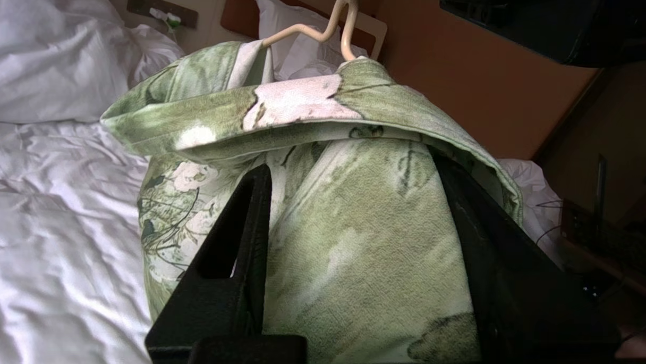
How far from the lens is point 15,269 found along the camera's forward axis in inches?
16.76

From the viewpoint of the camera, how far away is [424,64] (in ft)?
7.84

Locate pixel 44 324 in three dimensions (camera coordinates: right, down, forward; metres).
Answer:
(-0.324, 0.166, 0.386)

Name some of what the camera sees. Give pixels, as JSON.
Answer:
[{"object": "shirt", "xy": [351, 257]}]

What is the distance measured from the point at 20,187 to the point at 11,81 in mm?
239

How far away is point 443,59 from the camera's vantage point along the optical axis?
228.2 centimetres

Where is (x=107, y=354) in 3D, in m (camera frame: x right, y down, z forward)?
(-0.253, 0.201, 0.389)

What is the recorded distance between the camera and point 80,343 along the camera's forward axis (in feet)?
1.27

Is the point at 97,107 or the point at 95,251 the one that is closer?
the point at 95,251

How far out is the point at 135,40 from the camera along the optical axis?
1049 mm

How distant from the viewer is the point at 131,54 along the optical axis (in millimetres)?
873

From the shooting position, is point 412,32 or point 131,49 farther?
point 412,32

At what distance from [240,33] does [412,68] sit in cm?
121.5

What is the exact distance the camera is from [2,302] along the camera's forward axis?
0.39 meters

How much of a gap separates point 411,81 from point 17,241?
7.872 ft

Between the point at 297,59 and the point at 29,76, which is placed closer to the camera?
the point at 29,76

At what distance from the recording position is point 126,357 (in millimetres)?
393

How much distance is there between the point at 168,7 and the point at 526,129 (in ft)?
6.45
